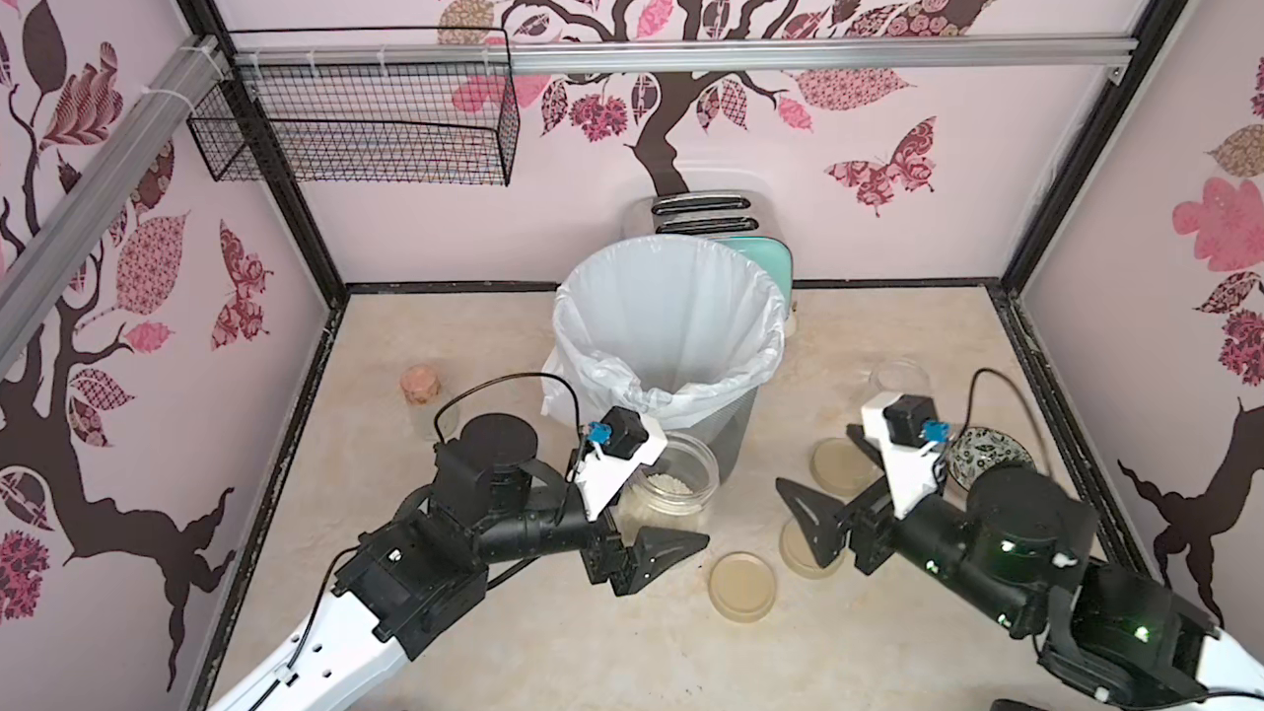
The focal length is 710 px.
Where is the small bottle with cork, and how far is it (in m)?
(419, 383), 0.967 m
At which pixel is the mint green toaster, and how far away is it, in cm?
(746, 222), 107.5 cm
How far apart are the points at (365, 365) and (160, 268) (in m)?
0.330
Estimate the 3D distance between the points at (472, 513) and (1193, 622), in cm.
49.1
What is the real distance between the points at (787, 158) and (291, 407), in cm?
87.4
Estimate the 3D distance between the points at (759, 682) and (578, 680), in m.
0.211
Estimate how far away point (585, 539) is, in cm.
58.7
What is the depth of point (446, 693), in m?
0.823
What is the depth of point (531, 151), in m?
1.087
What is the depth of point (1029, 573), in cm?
46.8
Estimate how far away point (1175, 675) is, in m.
0.449
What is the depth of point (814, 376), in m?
1.126
